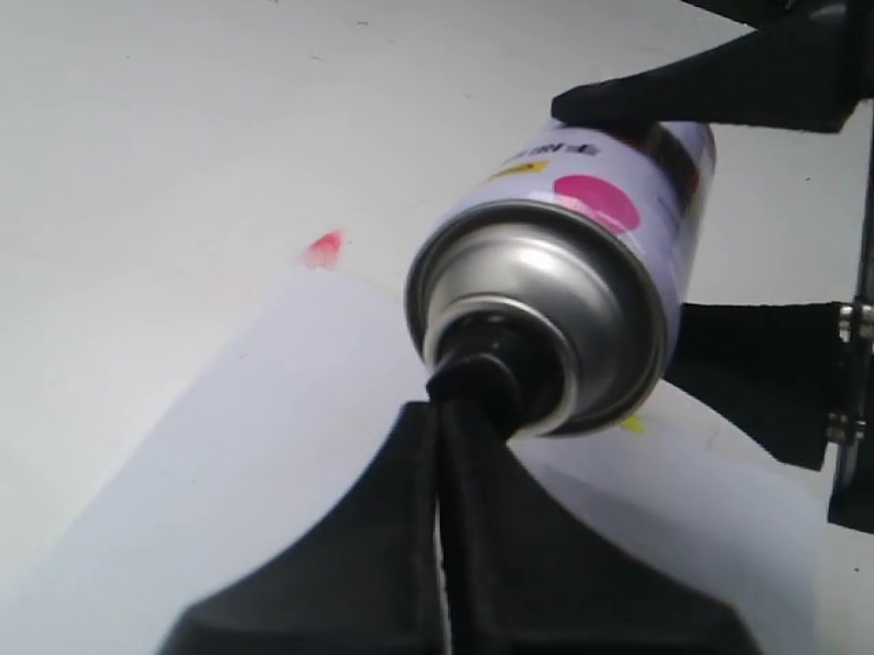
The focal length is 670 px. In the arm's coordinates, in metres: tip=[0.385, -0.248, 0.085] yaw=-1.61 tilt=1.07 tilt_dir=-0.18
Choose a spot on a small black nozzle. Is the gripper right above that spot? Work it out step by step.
Small black nozzle: at (495, 366)
Where the gripper would land: (351, 627)
Offset right in the picture: about 0.004 m
Offset up in the picture: about 0.014 m
Picture right, in the arm's axes = (cos(yaw), sin(yaw)) = (cos(-1.61), sin(-1.61)) = (-0.039, -0.999)
Picture up, in the arm's axes = (-sin(yaw), cos(yaw)) = (0.999, -0.039)
Move = offset right * picture right + offset up * picture up = 0.004 * (-0.039, -0.999) + 0.014 * (0.999, -0.039) = (0.014, -0.005) m
Target = tip + move = (0.385, -0.248) + (0.014, -0.005) = (0.399, -0.253) m
Length of the move = sqrt(0.014^2 + (-0.005)^2) = 0.015 m
Lined up (within 0.02 m)? 0.015 < 0.02, so yes
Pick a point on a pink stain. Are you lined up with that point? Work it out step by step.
Pink stain: at (324, 246)
Where the gripper would land: (351, 627)
Offset right in the picture: about -0.024 m
Offset up in the picture: about 0.160 m
Picture right, in the arm's axes = (cos(yaw), sin(yaw)) = (cos(-1.61), sin(-1.61)) = (-0.039, -0.999)
Picture up, in the arm's axes = (-sin(yaw), cos(yaw)) = (0.999, -0.039)
Move = offset right * picture right + offset up * picture up = -0.024 * (-0.039, -0.999) + 0.160 * (0.999, -0.039) = (0.161, 0.018) m
Target = tip + move = (0.385, -0.248) + (0.161, 0.018) = (0.546, -0.230) m
Length of the move = sqrt(0.161^2 + 0.018^2) = 0.162 m
Lined up (within 0.02 m)? 0.162 >= 0.02, so no
